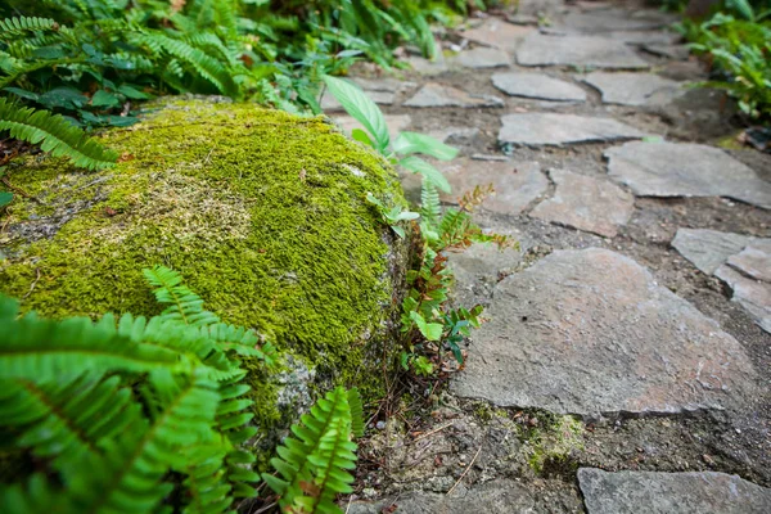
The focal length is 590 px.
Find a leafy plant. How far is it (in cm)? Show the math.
Location: (383, 139)
Opposite edges: (324, 81), (449, 183)
Span in the image = √((449 − 324)² + (183 − 81)²) = 161 px
Actual span ≈ 32.6 cm
Distance from the camera = focal length × actual span ÷ span in the image = 590 × 32.6 ÷ 161 = 119.5 cm
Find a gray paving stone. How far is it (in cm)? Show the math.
Location: (600, 343)
Opposite edges: (477, 330), (749, 361)
Span in the image = √((749 − 477)² + (361 − 330)²) = 274 px
Actual span ≈ 44.5 cm
Distance from the camera = focal length × actual span ÷ span in the image = 590 × 44.5 ÷ 274 = 95.8 cm
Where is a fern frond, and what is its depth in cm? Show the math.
Location: (177, 298)
Opposite edges: (144, 269), (210, 324)
Span in the image = √((210 − 144)² + (324 − 269)²) = 86 px
Actual span ≈ 10.2 cm
Distance from the camera = focal length × actual span ÷ span in the image = 590 × 10.2 ÷ 86 = 70.0 cm
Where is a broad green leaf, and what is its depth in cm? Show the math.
Location: (360, 109)
Opposite edges: (328, 75), (389, 143)
Span in the image = √((389 − 328)² + (143 − 75)²) = 91 px
Actual span ≈ 18.6 cm
Distance from the camera = focal length × actual span ÷ span in the image = 590 × 18.6 ÷ 91 = 120.6 cm
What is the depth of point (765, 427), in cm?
85.1
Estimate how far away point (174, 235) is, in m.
0.808
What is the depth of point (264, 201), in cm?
88.4
